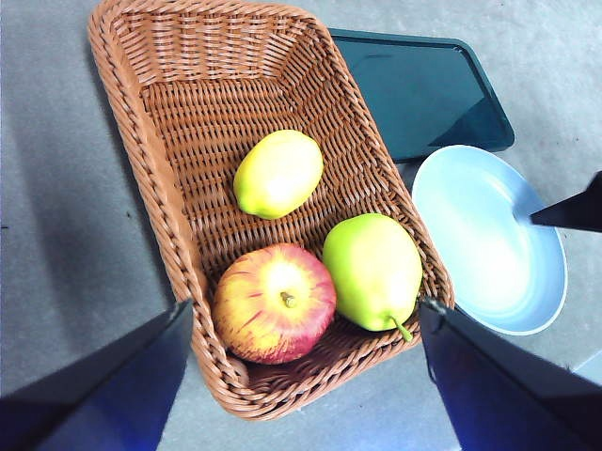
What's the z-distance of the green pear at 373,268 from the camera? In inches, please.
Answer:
It's about 11.0 in away.
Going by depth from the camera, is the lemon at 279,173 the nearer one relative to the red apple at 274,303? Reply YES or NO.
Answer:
NO.
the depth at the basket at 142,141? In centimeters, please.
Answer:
About 26.1 cm.
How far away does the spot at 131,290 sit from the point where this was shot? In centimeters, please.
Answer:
Estimated at 28.7 cm.
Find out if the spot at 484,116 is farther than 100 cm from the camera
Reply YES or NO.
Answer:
NO.
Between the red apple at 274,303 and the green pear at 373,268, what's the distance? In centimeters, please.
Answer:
My estimate is 7.5 cm.
